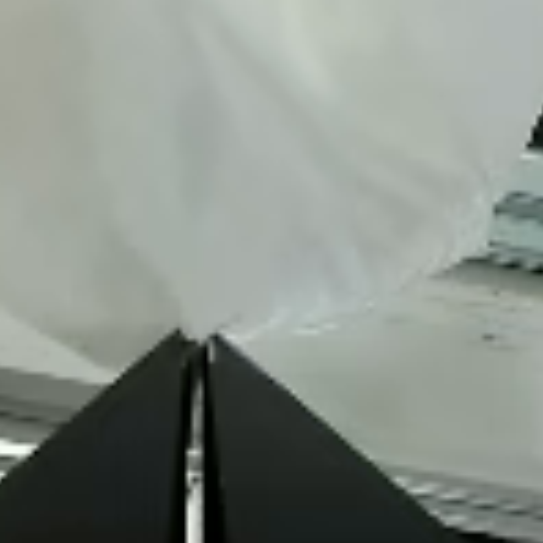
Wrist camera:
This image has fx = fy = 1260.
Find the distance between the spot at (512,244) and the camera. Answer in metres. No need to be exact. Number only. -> 0.39
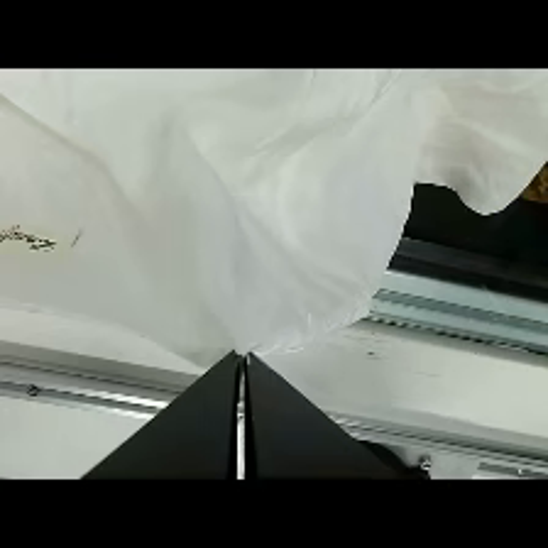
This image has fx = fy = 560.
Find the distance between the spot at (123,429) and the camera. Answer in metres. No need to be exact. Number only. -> 0.43
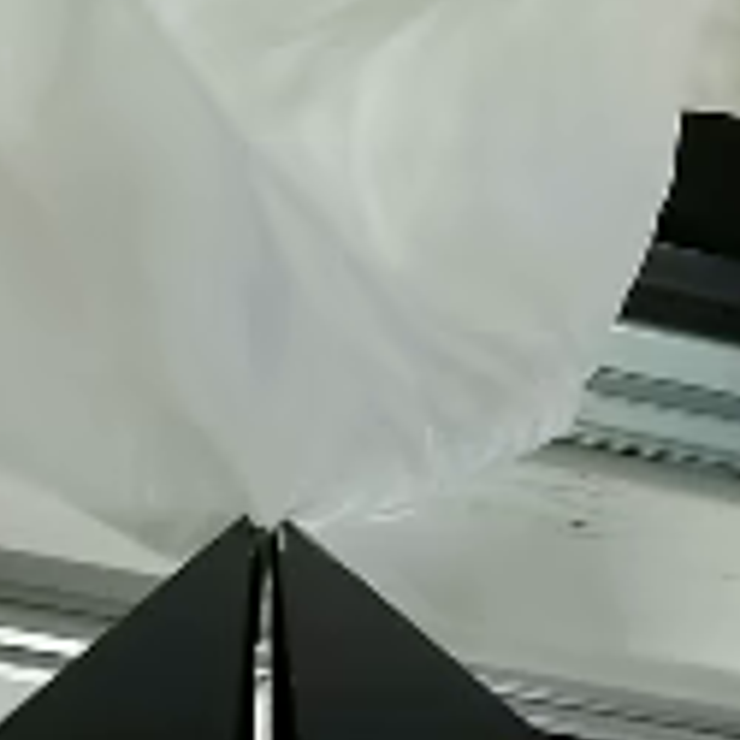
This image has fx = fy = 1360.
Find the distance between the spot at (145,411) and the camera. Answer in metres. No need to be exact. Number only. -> 0.36
